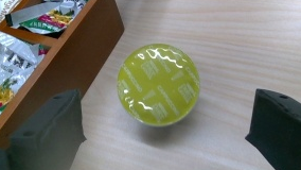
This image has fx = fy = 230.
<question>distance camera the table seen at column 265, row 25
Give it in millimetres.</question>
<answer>201</answer>
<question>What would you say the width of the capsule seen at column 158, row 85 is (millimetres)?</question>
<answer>53</answer>
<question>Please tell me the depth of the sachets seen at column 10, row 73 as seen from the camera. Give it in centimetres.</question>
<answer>17.1</answer>
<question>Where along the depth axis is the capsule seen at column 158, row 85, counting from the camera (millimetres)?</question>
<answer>146</answer>
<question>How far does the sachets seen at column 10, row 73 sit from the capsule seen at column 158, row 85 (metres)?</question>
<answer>0.113</answer>
